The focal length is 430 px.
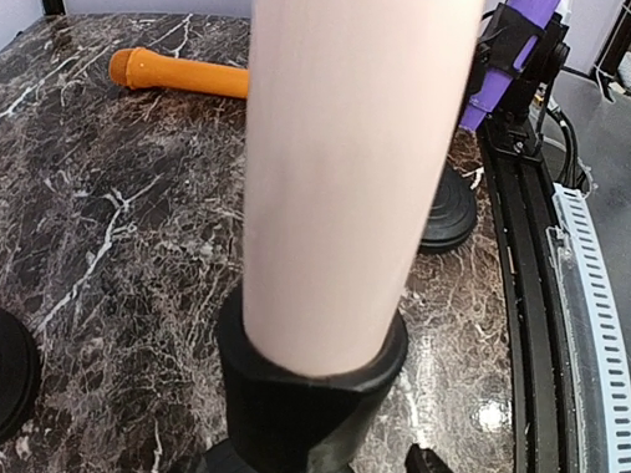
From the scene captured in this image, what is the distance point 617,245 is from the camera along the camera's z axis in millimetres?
379

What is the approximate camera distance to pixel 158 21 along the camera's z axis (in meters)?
0.564

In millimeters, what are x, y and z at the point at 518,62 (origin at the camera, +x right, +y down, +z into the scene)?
(145, -123, 264)

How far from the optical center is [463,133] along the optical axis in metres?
0.458

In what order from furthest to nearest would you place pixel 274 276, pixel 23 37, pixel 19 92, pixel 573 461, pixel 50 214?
pixel 23 37
pixel 19 92
pixel 50 214
pixel 573 461
pixel 274 276

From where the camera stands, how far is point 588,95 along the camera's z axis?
579 millimetres

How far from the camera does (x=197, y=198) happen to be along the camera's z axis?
1.167 ft

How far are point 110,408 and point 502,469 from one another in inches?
10.44

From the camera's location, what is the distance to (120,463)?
0.220 metres

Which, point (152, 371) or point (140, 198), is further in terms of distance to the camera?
point (140, 198)

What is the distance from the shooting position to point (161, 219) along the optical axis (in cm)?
33.7

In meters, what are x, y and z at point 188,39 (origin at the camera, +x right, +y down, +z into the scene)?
(-0.172, -0.273, 0.529)

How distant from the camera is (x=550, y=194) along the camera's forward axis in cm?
41.2

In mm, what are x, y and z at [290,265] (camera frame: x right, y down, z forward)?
(-4, 5, 67)

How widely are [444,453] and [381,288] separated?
234 mm

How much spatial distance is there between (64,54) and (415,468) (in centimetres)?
63.9

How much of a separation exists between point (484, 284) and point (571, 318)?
0.289ft

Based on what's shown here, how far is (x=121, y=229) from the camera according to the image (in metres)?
0.327

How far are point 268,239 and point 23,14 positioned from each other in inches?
31.89

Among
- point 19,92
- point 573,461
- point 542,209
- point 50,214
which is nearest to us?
point 573,461

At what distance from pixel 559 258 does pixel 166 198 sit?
1.181ft

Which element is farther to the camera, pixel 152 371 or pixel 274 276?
pixel 152 371

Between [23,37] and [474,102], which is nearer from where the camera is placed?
[474,102]
